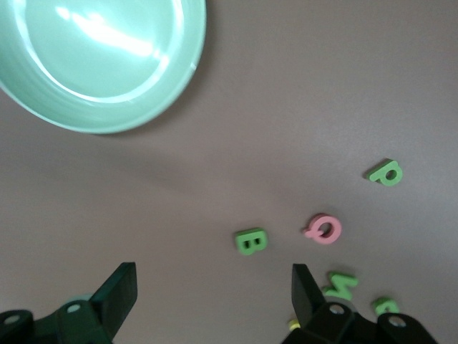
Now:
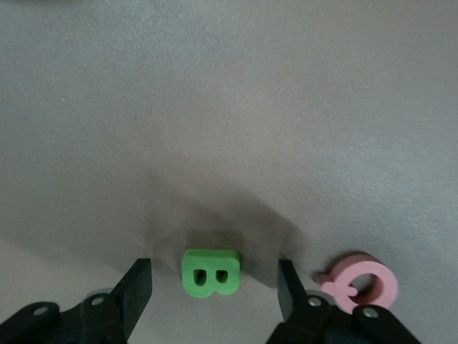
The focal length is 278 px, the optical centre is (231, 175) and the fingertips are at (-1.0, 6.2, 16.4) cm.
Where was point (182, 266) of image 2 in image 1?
[236, 242]
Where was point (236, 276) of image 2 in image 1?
[264, 239]
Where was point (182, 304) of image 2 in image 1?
[240, 260]
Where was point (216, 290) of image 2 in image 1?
[255, 249]
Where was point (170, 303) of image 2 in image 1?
[233, 262]
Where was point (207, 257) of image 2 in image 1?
[247, 234]
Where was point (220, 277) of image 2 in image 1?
[257, 242]
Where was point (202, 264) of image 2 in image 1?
[246, 238]
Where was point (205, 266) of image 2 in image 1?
[247, 239]
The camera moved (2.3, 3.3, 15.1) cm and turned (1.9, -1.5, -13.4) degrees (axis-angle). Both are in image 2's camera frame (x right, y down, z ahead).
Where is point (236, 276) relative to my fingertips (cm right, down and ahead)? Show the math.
Same point in image 1: (264, 239)
Lens distortion: small
Without the rotation = (264, 239) rotated by (-1.9, 1.5, 13.4) degrees = (255, 256)
Parallax in y = 256 − 276 = -20 px
Pixels from centre = 256 − 175 = 81 px
Depth = (focal length × move down − pixels from centre × move ahead) ÷ parallax = (278 × 3.3 − 81 × 15.1) ÷ (-20) = (917.4 − 1223.1) ÷ (-20) = -305.7 ÷ (-20) = 15.3 cm
Right of the camera = (x − centre x) × depth ÷ focal length = (236 − 231) × 15.3 ÷ 278 = 0.3 cm
Down from the camera = (y − centre y) × depth ÷ focal length = (276 − 175) × 15.3 ÷ 278 = 5.6 cm
Offset = (right, down, depth) − fingertips = (0.3, 5.6, 15.3) − (-1.0, 6.2, 16.4) = (1.3, -0.6, -1.1) cm
Would the fingertips close on that exact spot? yes
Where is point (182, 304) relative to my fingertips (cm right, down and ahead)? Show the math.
Same point in image 1: (240, 260)
Lens distortion: small
Without the rotation = (240, 260) rotated by (-1.9, 1.5, 13.4) degrees = (226, 271)
Parallax in x = 226 − 182 = 44 px
Pixels from centre = 226 − 231 = -5 px
Depth = (focal length × move right − pixels from centre × move ahead) ÷ parallax = (278 × 2.3 − (-5) × 15.1) ÷ 44 = (639.4 − (-75.5)) ÷ 44 = 714.9 ÷ 44 = 16.2 cm
Right of the camera = (x − centre x) × depth ÷ focal length = (182 − 231) × 16.2 ÷ 278 = -2.9 cm
Down from the camera = (y − centre y) × depth ÷ focal length = (304 − 175) × 16.2 ÷ 278 = 7.5 cm
Offset = (right, down, depth) − fingertips = (-2.9, 7.5, 16.2) − (-1.0, 6.2, 16.4) = (-1.9, 1.3, -0.2) cm
Would the fingertips close on that exact spot? maybe
